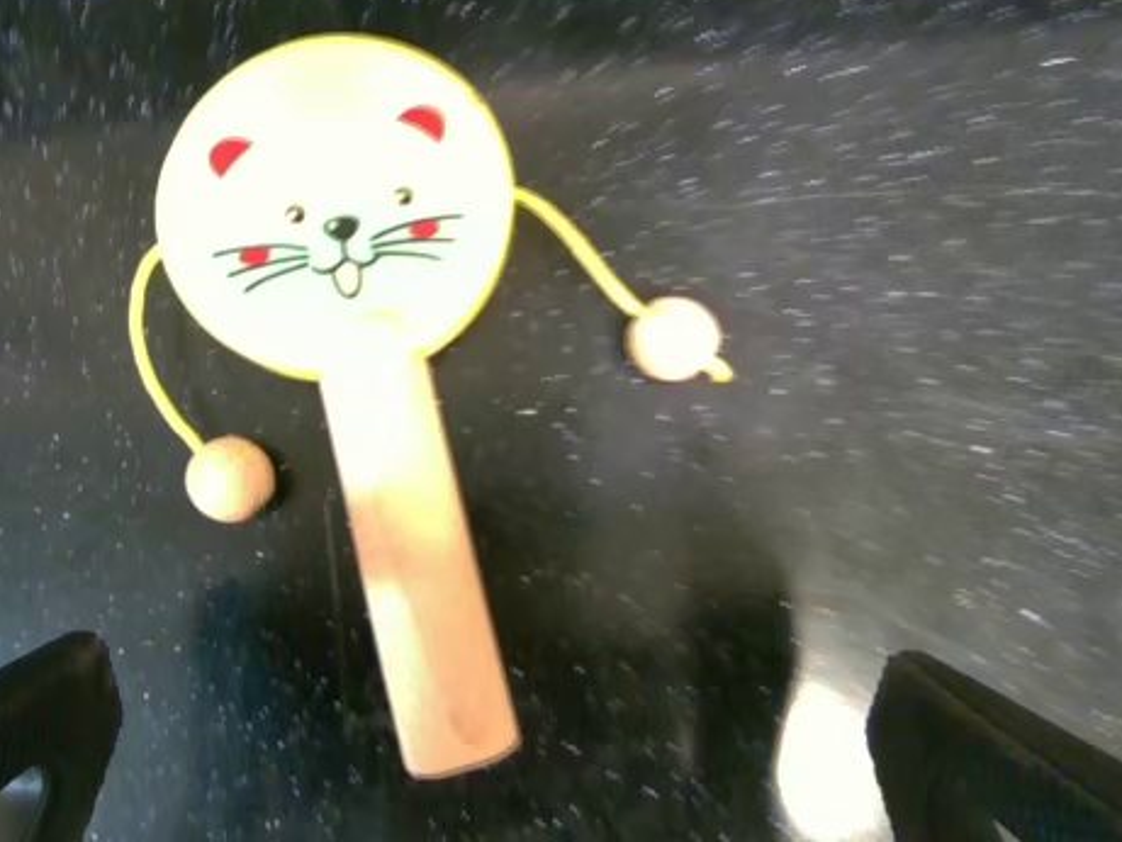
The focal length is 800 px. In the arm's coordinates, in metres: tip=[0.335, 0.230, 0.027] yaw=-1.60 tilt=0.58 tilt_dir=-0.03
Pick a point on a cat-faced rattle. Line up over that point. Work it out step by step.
Cat-faced rattle: at (337, 203)
Going straight down, the gripper lands at: (497, 656)
Offset right in the picture ≈ -0.022 m
Offset up in the picture ≈ 0.056 m
Picture right, in the arm's axes = (cos(yaw), sin(yaw)) = (cos(-1.60), sin(-1.60)) = (-0.029, -1.000)
Picture up, in the arm's axes = (-sin(yaw), cos(yaw)) = (1.000, -0.029)
Move = offset right × picture right + offset up × picture up = -0.022 × (-0.029, -1.000) + 0.056 × (1.000, -0.029) = (0.057, 0.020) m
New position = tip + move = (0.335, 0.230) + (0.057, 0.020) = (0.392, 0.250) m
Distance to move = √(0.057² + 0.020²) = 0.060 m
Lined up already (within 0.02 m)? 0.060 ≥ 0.02, so no
